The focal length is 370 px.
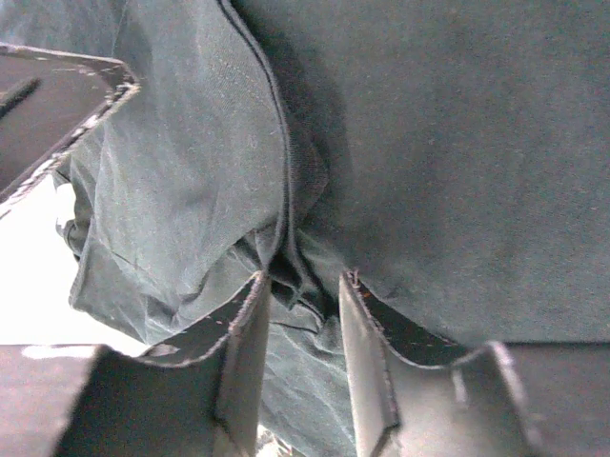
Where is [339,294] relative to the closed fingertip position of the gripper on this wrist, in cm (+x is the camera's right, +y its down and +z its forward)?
(1.5, 0.7, 0.7)

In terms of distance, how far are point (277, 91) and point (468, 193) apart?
0.075m

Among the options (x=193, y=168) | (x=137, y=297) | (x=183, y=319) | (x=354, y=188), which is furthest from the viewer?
(x=137, y=297)

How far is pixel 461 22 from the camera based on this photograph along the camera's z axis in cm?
9.7

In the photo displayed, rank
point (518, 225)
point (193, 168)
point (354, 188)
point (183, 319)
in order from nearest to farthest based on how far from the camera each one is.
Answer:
1. point (518, 225)
2. point (354, 188)
3. point (193, 168)
4. point (183, 319)

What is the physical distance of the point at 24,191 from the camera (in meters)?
0.131

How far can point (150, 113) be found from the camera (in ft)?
0.624

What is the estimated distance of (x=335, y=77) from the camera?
4.93 inches

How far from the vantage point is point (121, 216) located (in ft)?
0.823

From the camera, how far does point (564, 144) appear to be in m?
0.095

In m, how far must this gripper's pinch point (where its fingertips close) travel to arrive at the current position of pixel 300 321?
0.037

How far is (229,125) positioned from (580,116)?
0.402 ft

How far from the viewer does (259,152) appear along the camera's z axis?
0.498 feet

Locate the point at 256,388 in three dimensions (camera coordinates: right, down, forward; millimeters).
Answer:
(-16, 49, 116)

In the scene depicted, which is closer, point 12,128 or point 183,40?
point 12,128

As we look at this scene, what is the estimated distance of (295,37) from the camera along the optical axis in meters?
0.128

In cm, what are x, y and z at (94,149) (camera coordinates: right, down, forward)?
(-14.3, -5.6, 24.7)

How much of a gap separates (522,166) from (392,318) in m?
0.056

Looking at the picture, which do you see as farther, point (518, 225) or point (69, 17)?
point (69, 17)

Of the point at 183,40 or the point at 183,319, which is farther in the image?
the point at 183,319

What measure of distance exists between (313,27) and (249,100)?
1.50 inches

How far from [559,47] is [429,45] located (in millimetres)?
32

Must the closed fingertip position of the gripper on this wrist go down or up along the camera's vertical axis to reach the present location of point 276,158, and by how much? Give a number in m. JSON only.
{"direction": "up", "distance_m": 0.048}

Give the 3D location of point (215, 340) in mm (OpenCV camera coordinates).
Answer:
(-21, 24, 83)

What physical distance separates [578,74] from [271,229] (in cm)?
11.4

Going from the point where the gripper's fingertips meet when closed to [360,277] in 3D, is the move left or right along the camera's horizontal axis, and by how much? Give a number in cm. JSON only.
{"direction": "right", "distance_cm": 2.3}

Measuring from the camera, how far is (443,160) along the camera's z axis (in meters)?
0.115
